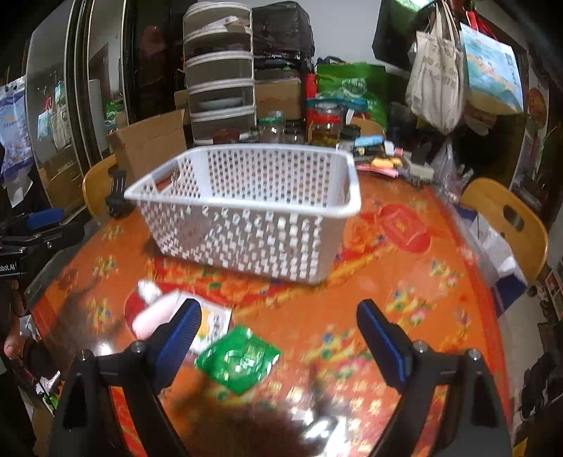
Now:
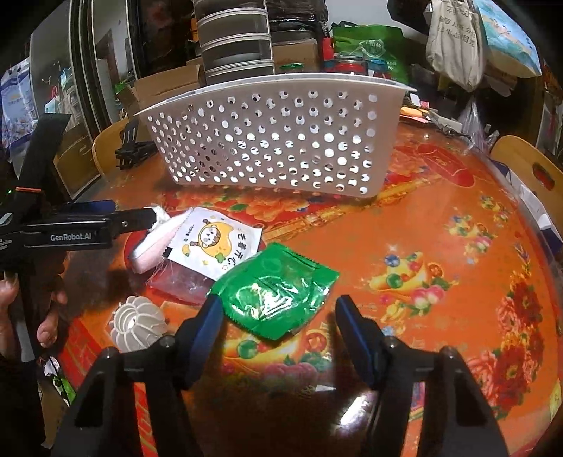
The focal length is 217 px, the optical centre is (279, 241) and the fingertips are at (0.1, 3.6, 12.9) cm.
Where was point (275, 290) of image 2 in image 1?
[238, 363]
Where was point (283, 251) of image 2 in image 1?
[245, 333]
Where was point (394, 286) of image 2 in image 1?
[325, 358]
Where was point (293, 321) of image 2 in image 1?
[250, 383]
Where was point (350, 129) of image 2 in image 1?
[299, 242]
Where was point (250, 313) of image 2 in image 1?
[222, 376]
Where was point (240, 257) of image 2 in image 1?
[215, 335]
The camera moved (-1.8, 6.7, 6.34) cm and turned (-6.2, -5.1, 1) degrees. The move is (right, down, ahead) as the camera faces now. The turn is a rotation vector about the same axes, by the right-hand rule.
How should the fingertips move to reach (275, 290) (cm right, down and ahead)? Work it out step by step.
Same point in image 1: (238, 363)
Lens distortion: too large to triangulate
Depth: about 13.6 cm
Right of the camera = (x - centre x) * depth / focal length = (275 - 279) * 13.6 / 217 = -0.3 cm
Down from the camera = (y - centre y) * depth / focal length = (290 - 241) * 13.6 / 217 = 3.1 cm
From the fingertips = (right, down, depth) - fingertips = (-0.3, 3.1, 13.6) - (0.1, 3.6, 12.9) = (-0.4, -0.5, 0.7) cm
Is that point where the fingertips would close? maybe
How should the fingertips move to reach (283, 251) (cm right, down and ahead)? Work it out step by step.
Same point in image 1: (245, 333)
Lens distortion: too large to triangulate
Depth: about 16.1 cm
Right of the camera = (x - centre x) * depth / focal length = (283 - 279) * 16.1 / 217 = 0.3 cm
Down from the camera = (y - centre y) * depth / focal length = (251 - 241) * 16.1 / 217 = 0.7 cm
From the fingertips = (right, down, depth) - fingertips = (0.3, 0.7, 16.1) - (0.1, 3.6, 12.9) = (0.2, -2.9, 3.2) cm
Is that point where the fingertips would close? no
